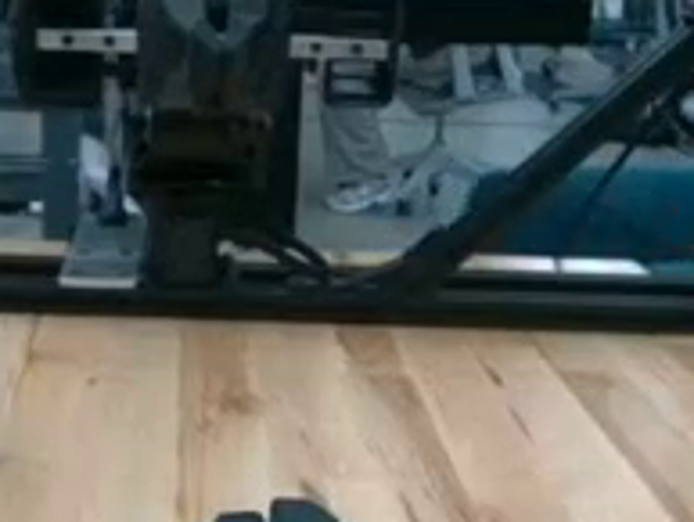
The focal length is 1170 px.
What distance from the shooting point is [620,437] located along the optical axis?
60.3cm

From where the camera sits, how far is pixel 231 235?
776 mm

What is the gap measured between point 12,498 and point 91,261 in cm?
32.4

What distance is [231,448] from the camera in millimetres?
545

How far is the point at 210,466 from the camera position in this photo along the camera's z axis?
0.526 m

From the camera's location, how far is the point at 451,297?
78.0cm

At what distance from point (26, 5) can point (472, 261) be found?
0.416 metres

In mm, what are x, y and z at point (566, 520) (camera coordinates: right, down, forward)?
(92, 112, 511)

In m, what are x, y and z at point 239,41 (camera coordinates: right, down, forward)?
(-0.051, -0.099, 0.539)

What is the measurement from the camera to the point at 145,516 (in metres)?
0.476

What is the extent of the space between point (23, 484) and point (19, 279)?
28.1 centimetres

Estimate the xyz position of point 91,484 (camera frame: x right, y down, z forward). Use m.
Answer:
(-0.112, 0.098, 0.496)

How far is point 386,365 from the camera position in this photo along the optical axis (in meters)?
0.667

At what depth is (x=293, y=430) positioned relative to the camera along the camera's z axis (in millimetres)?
570

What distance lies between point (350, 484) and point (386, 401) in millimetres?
100

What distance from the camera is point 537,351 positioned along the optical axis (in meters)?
0.710
